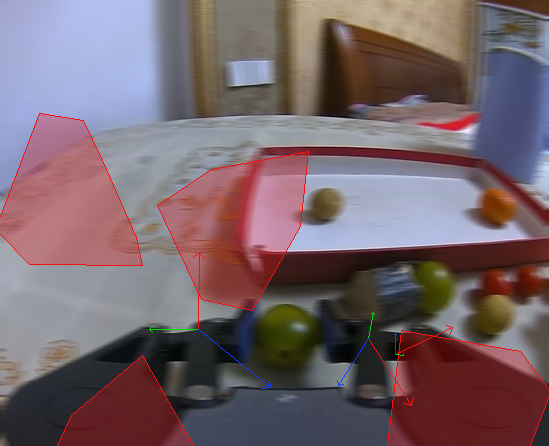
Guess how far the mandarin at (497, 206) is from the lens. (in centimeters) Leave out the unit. 24
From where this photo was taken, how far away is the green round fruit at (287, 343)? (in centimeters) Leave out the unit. 12
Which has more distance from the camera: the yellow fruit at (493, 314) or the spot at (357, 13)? spot at (357, 13)
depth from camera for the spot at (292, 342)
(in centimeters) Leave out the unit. 12
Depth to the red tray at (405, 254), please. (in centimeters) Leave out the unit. 18
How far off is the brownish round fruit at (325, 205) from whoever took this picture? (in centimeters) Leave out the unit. 25
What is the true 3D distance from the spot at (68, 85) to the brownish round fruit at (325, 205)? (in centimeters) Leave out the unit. 87
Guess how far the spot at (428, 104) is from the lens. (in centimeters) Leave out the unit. 140
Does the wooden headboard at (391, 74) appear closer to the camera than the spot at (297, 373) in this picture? No.
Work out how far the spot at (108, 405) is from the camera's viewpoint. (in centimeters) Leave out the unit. 5
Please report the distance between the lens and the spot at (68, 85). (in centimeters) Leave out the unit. 64
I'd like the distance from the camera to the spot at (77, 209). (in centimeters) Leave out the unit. 30
